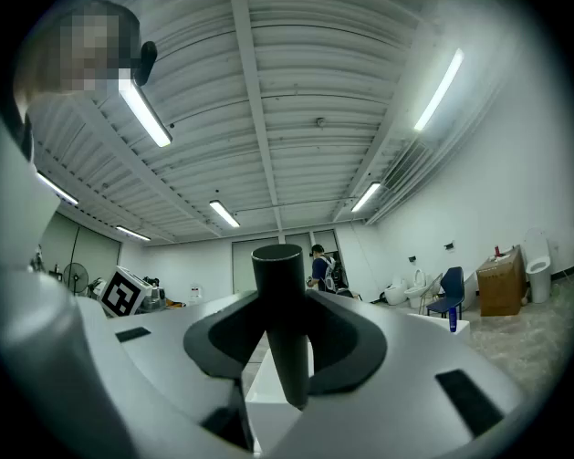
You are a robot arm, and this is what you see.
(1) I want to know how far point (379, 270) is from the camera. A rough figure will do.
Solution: It's about 371 centimeters away.
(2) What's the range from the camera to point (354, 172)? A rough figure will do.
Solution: Estimated at 241 centimeters.
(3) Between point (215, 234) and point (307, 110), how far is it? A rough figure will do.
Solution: roughly 378 centimeters
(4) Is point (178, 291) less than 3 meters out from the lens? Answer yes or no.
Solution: No.
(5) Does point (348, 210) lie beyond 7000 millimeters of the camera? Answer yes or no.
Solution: No.
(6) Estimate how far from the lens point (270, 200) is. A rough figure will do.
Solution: Its depth is about 299 centimeters.
